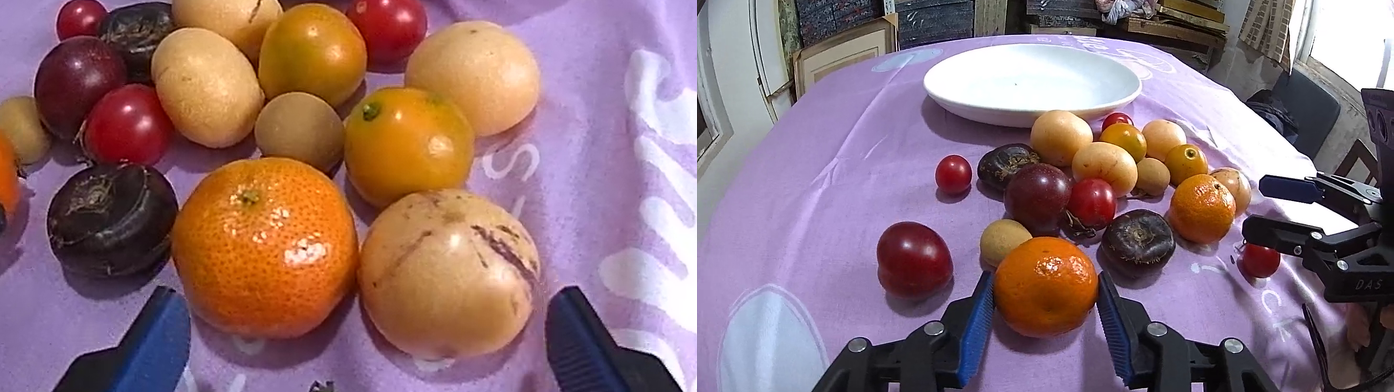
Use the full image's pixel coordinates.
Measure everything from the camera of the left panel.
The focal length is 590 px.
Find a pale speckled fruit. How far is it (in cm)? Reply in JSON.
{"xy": [447, 271], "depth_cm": 13.0}
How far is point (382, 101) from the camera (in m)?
0.166
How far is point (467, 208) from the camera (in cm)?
13.9
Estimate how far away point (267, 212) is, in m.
0.138
